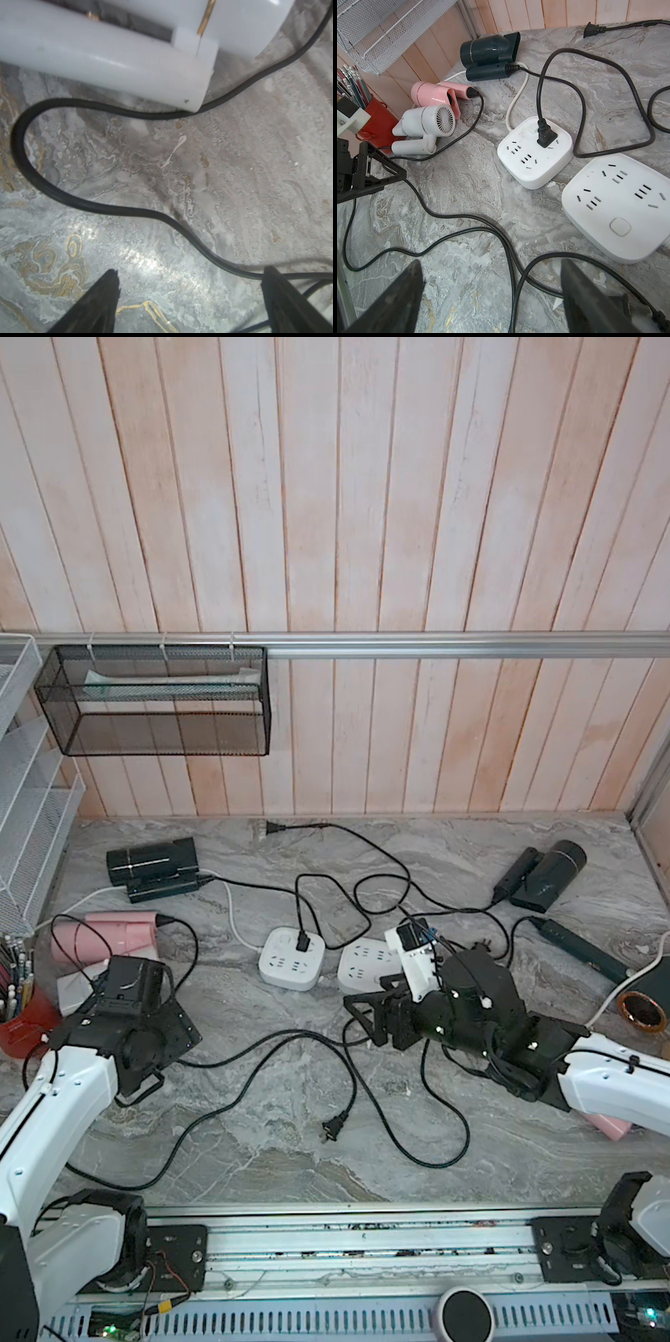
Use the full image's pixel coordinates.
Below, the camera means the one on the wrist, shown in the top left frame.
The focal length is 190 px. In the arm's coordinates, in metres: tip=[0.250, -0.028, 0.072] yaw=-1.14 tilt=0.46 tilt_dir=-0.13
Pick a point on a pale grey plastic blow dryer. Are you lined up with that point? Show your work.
Pale grey plastic blow dryer: pixel (90, 55)
Where the gripper would land: (173, 231)
Offset right in the image ≈ -0.048 m
Offset up in the image ≈ 0.107 m
Image right, in the arm's axes = (cos(yaw), sin(yaw)) = (cos(-1.14), sin(-1.14)) = (0.418, -0.909)
Image up, in the arm's axes = (-sin(yaw), cos(yaw)) = (0.909, 0.418)
Move = offset right × image right + offset up × image up = -0.048 × (0.418, -0.909) + 0.107 × (0.909, 0.418) = (0.077, 0.088) m
Target = tip + move = (0.250, -0.028) + (0.077, 0.088) = (0.327, 0.060) m
Length of the move = √(0.077² + 0.088²) = 0.117 m
Lined up (within 0.02 m)? 0.117 ≥ 0.02, so no
